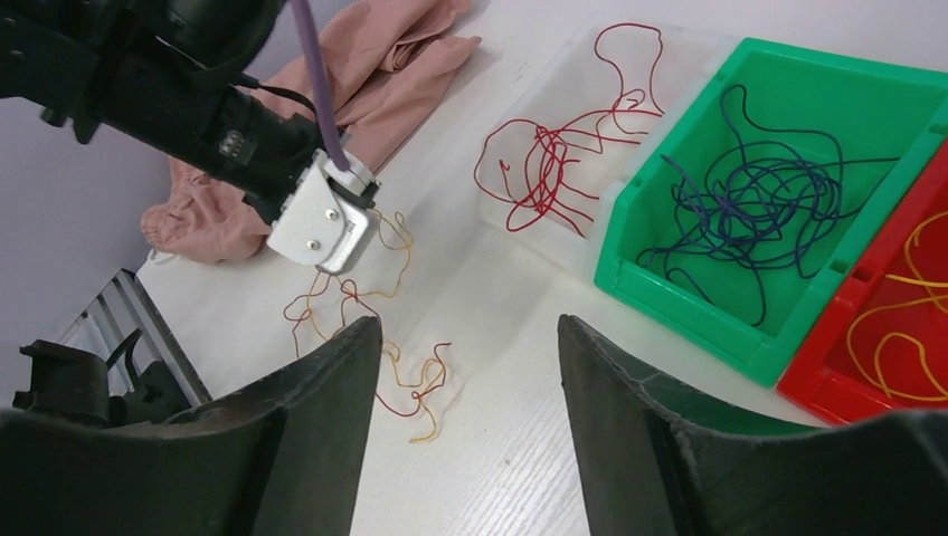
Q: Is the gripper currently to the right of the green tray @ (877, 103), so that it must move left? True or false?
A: False.
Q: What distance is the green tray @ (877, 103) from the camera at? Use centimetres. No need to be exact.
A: 27 centimeters.
